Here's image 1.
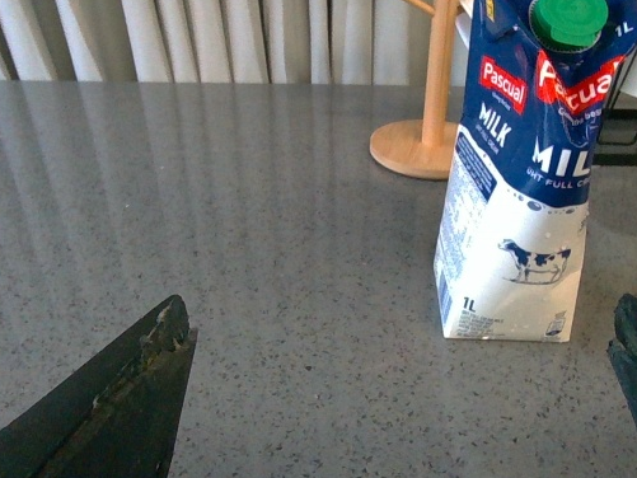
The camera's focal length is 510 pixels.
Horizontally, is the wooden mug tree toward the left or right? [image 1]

right

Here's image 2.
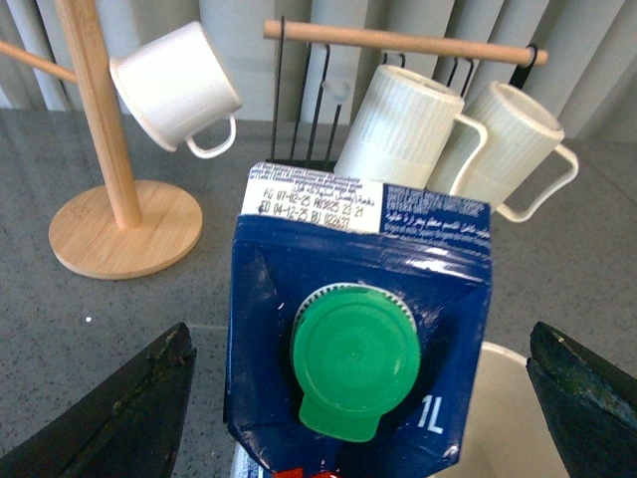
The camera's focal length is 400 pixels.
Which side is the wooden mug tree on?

left

